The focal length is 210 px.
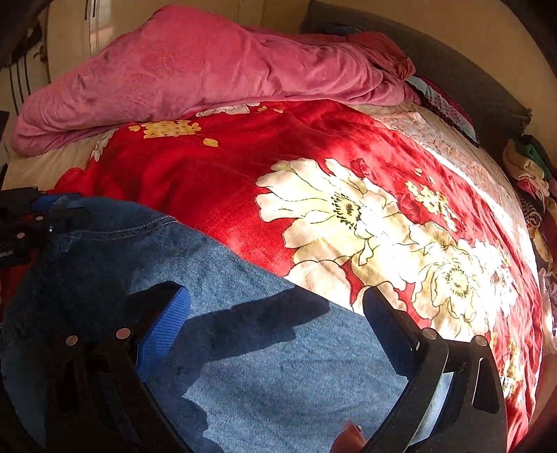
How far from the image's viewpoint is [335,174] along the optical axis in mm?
208

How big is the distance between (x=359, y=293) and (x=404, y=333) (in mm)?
78

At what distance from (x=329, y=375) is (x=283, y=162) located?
0.580 ft

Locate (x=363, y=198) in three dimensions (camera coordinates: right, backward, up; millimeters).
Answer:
(87, -201, 32)

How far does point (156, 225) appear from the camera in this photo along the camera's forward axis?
0.127 m

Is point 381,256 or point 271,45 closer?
point 381,256

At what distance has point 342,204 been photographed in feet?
0.608

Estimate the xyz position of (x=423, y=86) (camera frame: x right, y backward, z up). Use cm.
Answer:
(89.8, -85.1, 87.7)

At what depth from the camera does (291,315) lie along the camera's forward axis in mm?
123

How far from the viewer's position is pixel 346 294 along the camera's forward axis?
142mm

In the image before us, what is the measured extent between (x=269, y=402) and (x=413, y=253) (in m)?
0.176

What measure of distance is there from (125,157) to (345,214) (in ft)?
0.723

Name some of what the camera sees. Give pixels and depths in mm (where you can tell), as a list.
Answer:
- pants (251, 352): 109 mm
- bunched pink blanket (195, 70): 235 mm
- dark headboard (435, 70)

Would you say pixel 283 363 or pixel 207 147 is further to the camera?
pixel 207 147

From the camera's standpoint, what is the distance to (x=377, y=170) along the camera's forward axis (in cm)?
25.1

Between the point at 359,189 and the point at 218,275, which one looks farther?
the point at 359,189

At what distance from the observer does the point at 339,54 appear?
42.4 centimetres

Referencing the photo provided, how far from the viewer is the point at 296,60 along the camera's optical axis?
1.094 feet
